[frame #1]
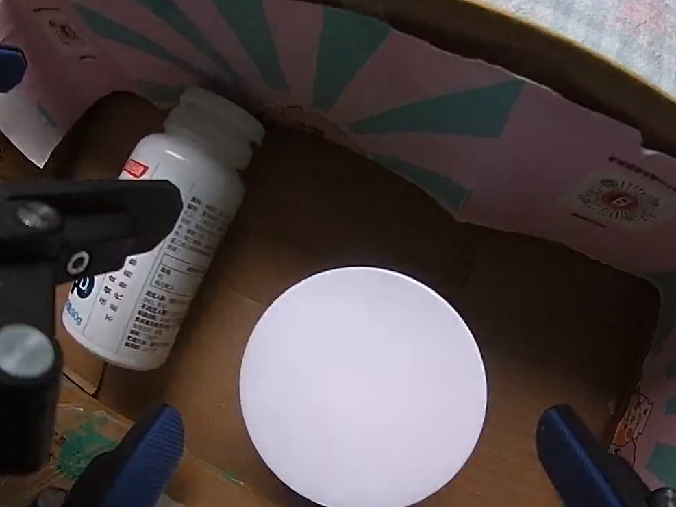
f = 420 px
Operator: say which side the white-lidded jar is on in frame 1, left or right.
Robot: Left
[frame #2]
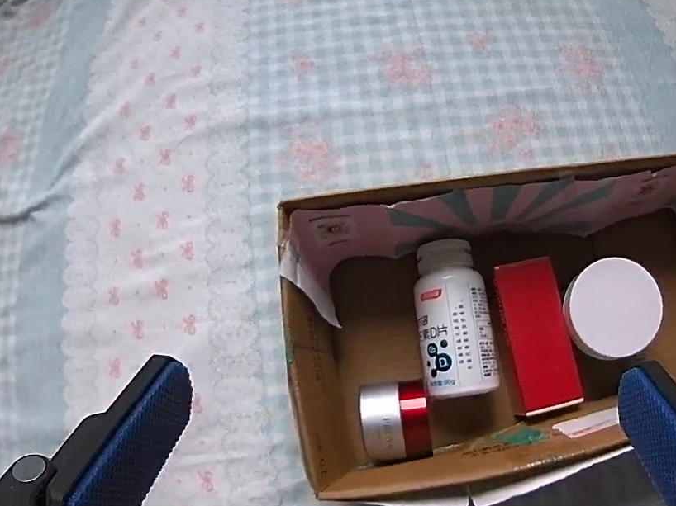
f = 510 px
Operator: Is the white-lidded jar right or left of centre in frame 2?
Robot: Right
